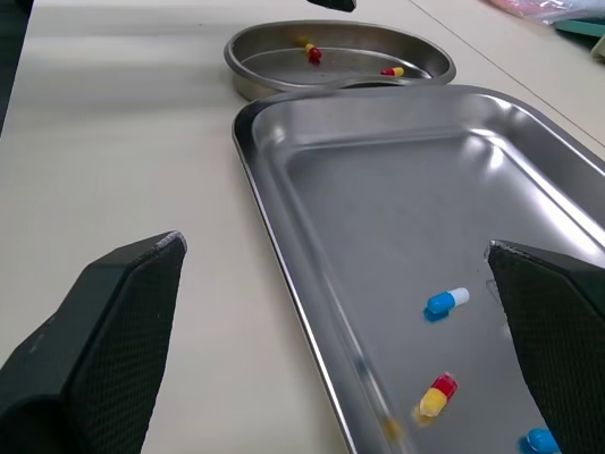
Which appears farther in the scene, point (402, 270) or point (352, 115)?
point (352, 115)

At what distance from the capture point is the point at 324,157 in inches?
10.41

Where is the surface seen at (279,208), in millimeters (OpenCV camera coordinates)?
(-11, -8, 201)

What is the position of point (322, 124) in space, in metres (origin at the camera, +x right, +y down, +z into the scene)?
(0.012, -0.063, 0.273)

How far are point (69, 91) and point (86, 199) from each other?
11.0 centimetres

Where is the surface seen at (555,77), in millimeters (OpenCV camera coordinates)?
(236, -139, 405)

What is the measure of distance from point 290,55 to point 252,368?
0.279 m

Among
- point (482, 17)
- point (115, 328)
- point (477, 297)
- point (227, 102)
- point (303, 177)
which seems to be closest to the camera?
point (115, 328)

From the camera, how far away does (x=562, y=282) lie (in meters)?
0.074

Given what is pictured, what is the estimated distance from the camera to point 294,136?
0.875 ft

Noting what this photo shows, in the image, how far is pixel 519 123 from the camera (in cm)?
29.4

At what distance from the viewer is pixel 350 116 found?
0.913 ft

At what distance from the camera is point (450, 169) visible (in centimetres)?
27.5

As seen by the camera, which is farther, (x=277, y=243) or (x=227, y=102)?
(x=227, y=102)

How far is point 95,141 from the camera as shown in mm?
249

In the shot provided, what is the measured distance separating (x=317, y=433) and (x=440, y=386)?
0.163 feet

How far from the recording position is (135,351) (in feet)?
0.233

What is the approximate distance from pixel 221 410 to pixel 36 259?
105mm

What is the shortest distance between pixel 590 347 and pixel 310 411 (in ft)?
0.349

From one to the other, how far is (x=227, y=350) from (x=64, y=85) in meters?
0.225

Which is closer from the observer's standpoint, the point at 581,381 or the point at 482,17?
the point at 581,381

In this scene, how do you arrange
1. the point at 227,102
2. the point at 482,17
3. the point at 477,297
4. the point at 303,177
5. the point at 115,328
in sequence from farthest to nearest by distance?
1. the point at 482,17
2. the point at 227,102
3. the point at 303,177
4. the point at 477,297
5. the point at 115,328

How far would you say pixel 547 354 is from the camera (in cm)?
7.8
